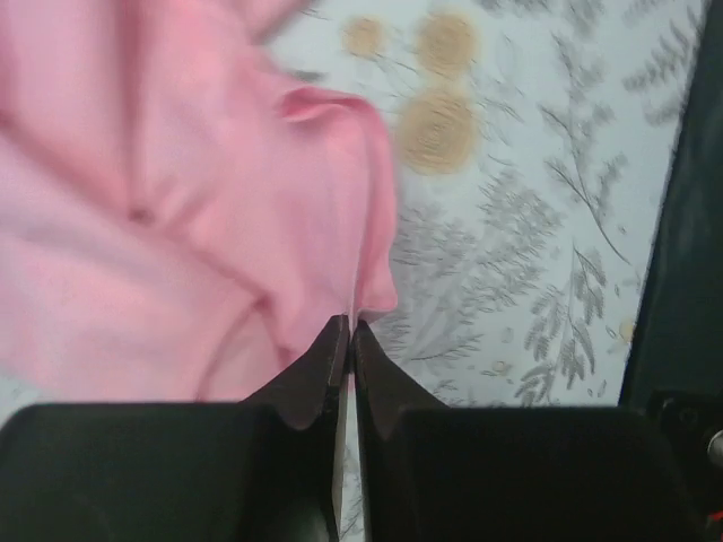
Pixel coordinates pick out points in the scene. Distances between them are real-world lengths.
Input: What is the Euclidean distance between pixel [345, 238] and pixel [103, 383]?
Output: 138 mm
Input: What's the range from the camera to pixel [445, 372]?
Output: 225 mm
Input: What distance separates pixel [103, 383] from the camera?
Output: 213 mm
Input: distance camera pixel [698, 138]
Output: 203 mm
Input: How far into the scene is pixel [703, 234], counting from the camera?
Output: 208 mm
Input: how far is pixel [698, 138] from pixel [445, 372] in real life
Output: 161 mm
